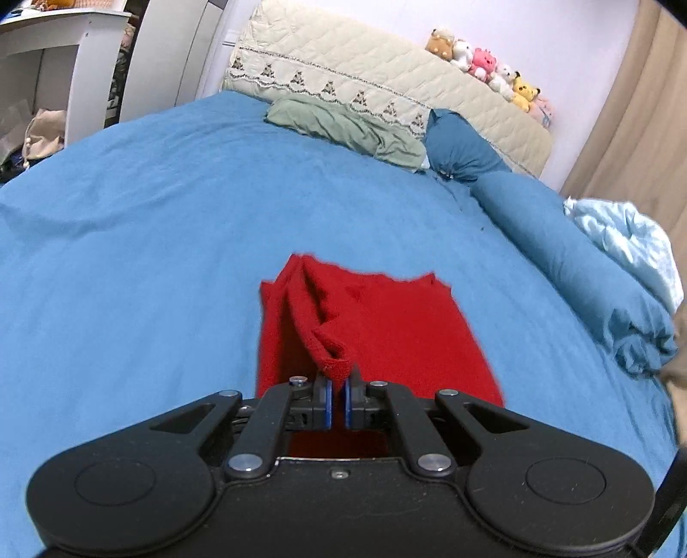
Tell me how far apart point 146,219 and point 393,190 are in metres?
0.657

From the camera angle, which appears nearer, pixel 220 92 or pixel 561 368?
pixel 561 368

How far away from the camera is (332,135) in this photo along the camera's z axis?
3.417 feet

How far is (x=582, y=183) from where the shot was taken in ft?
3.619

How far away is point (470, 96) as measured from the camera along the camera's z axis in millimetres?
1300

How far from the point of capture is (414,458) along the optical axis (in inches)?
2.41

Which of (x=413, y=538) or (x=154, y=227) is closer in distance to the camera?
(x=413, y=538)

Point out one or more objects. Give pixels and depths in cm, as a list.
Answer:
- blue bedsheet (150, 257): 28.7 cm

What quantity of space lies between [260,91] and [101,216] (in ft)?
4.184

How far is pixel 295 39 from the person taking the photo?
1.112 metres

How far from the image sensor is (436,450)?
0.208 ft

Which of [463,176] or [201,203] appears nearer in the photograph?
[201,203]

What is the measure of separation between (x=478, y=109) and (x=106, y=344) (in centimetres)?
177.3

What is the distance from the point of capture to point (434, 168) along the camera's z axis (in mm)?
1344

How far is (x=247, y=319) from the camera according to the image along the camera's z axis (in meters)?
0.281

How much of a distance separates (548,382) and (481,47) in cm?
173.2

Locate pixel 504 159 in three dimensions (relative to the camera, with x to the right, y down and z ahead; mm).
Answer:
(922, -761, 1474)

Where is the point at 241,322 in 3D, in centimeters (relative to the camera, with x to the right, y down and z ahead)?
(-8.6, 2.3, 27.3)
